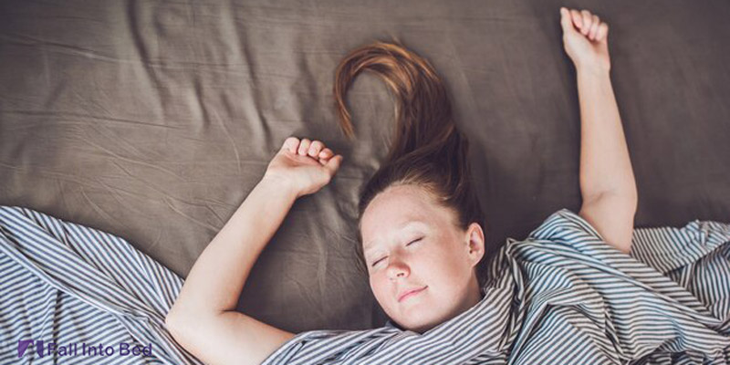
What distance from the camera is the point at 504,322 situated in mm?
989

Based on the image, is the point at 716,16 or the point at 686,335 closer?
the point at 686,335

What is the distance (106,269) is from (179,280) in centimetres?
12

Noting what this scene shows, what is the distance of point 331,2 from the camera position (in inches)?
50.3

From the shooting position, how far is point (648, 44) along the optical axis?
139 cm

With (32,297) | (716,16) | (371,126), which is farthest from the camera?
(716,16)

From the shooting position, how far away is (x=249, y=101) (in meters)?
1.17

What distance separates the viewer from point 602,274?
3.49 feet

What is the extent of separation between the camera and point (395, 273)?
93 cm

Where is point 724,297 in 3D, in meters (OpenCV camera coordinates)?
(0.65, 0.21, 1.11)

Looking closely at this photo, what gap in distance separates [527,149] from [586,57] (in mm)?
238

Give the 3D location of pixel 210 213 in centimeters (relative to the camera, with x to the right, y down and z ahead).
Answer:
(-28, 6, 110)

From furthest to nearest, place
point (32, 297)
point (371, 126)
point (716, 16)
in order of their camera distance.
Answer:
point (716, 16)
point (371, 126)
point (32, 297)

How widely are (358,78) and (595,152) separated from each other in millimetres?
496

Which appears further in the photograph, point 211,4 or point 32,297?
point 211,4

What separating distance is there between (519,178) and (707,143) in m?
0.44

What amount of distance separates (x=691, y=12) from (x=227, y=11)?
1.05m

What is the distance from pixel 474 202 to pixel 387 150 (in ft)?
0.65

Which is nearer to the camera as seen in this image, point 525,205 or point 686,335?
point 686,335

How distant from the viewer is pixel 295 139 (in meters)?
1.15

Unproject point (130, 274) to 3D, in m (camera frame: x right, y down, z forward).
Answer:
(-0.40, 0.15, 1.04)

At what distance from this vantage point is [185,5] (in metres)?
1.21

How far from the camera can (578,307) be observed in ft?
3.37
